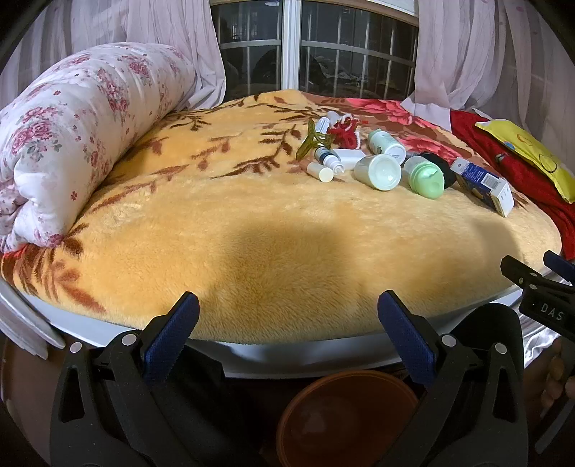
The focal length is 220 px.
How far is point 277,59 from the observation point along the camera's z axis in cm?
61.8

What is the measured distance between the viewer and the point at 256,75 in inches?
26.16

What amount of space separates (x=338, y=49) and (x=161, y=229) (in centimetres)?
85.5

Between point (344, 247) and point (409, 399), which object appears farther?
point (409, 399)

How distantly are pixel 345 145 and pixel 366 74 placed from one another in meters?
0.61

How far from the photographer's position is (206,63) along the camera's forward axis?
19.84 inches

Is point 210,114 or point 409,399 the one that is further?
point 210,114

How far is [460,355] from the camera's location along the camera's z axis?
51 mm

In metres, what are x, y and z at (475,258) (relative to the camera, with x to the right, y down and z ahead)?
(0.181, 0.024, 0.157)

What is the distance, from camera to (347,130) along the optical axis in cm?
32.8

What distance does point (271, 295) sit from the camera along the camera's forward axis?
5.84 inches

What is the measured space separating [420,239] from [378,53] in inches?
33.52

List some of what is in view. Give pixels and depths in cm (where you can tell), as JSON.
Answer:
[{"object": "yellow fleece blanket", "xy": [252, 234], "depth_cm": 17.4}, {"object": "brown bin", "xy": [347, 420]}, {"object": "rolled floral quilt", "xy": [72, 137]}, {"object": "green-capped bottle", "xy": [428, 178], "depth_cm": 22.0}, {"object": "white-capped bottle", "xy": [379, 171], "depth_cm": 22.0}]

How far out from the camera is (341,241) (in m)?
0.17

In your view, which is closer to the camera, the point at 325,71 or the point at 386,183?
the point at 386,183

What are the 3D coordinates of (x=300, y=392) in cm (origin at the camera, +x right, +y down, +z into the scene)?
(1.8, 24.5, 27.6)

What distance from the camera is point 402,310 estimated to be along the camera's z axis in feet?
0.28

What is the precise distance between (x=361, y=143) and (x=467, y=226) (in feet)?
0.87
